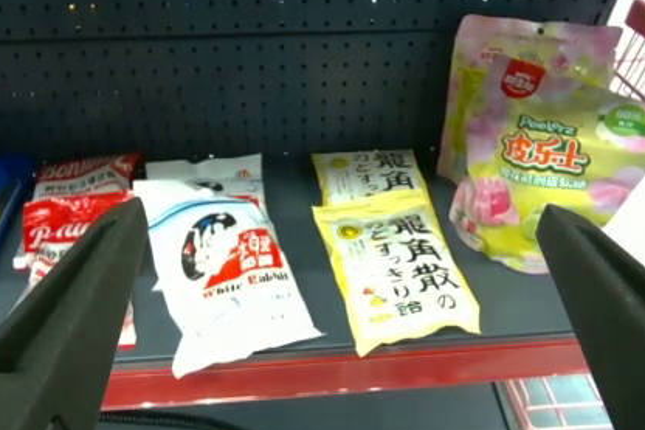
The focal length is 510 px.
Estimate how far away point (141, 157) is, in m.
0.63
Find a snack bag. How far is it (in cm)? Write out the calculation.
Position in the image: (399, 278)
Edges: (340, 288), (448, 254)
Size in pixels = sqrt((448 - 340)^2 + (288 - 254)^2) = 113 px
Real size: about 11.7 cm
Depth = focal length * real size / size in pixels = 510 * 11.7 / 113 = 52.8 cm
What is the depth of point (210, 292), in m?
0.47
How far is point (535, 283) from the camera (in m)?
0.53
